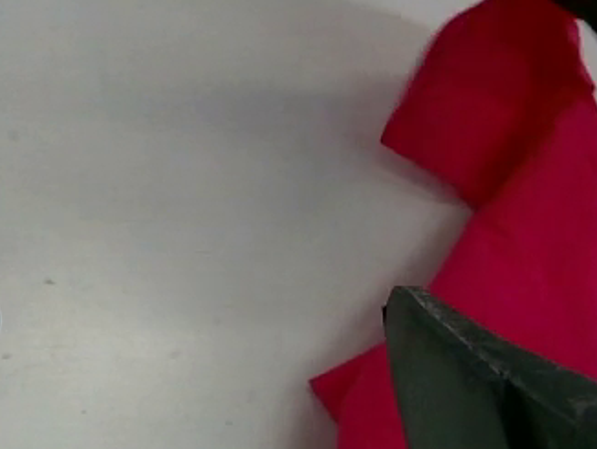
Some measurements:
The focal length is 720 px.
**Question:** What forward advance puts the fingertips level with the red cloth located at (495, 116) in meters?
**Answer:** 0.266 m

**Question:** can u tell if the red cloth is left or right of gripper
**Answer:** Right

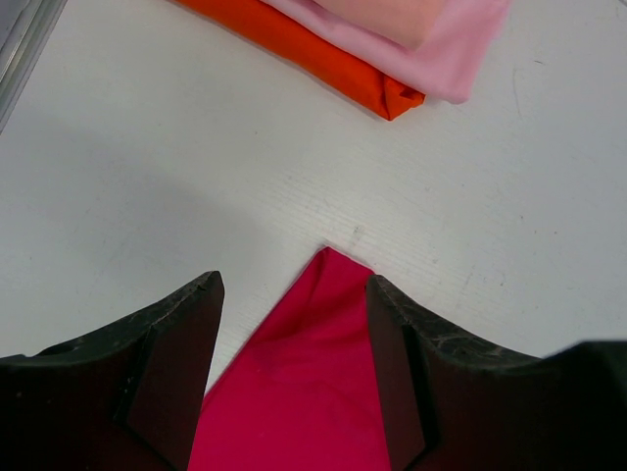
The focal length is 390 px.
**Question:** What forward advance puts the fingertips level with the orange shirt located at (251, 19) in meters?
**Answer:** 0.198 m

**Question:** can u tell if the orange shirt is left or right of gripper
**Answer:** Left

